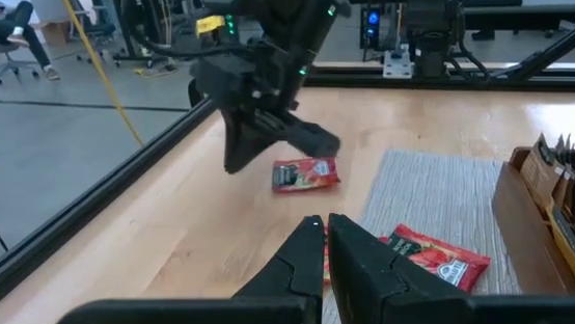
Verify: the spot at pixel (136,123) has smaller depth from the camera than the spot at pixel (484,320). (yes/no)

no

Could you check which is nearer to the camera, the spot at pixel (175,139) or the spot at pixel (500,158)?

the spot at pixel (500,158)

What's the range from the camera to the spot at pixel (22,145)?

roughly 267.9 cm

From the camera, how far is the spot at pixel (165,194)?

roughly 38.1 cm

